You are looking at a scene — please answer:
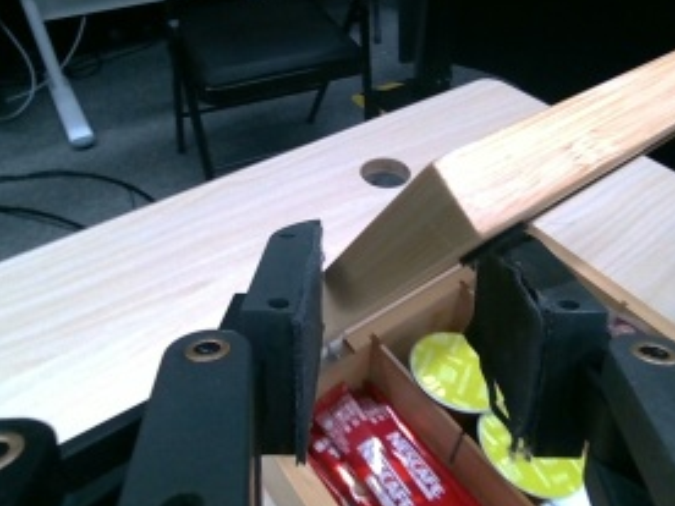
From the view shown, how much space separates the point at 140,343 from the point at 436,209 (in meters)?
0.346

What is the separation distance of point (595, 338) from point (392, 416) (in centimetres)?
23.6

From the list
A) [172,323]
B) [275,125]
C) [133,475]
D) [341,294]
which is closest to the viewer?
[133,475]

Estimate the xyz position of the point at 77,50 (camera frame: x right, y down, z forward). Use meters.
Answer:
(-0.973, -0.761, 1.998)

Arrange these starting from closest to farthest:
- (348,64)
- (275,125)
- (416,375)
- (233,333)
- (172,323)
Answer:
(233,333), (416,375), (172,323), (348,64), (275,125)

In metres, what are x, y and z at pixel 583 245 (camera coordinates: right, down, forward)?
(0.214, -0.006, 0.454)

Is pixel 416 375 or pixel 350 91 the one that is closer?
pixel 416 375

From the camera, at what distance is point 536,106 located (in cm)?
62.2

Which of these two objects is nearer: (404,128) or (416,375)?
(416,375)

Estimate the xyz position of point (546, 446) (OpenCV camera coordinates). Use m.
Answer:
(0.032, 0.029, 0.080)

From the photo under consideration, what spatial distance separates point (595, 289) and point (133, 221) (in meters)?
0.371

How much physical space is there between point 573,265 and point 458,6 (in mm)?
1345

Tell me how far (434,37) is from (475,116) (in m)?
1.034

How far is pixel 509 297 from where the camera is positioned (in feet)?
0.277

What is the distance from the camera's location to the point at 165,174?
153.6cm

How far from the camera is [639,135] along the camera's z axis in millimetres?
85

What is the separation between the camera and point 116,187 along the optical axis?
1489mm

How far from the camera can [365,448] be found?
266 mm

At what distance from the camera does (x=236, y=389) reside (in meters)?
0.063

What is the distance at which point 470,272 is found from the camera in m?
0.326

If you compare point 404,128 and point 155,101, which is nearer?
point 404,128

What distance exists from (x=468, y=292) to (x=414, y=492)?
0.121 m

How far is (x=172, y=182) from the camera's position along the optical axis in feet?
4.963
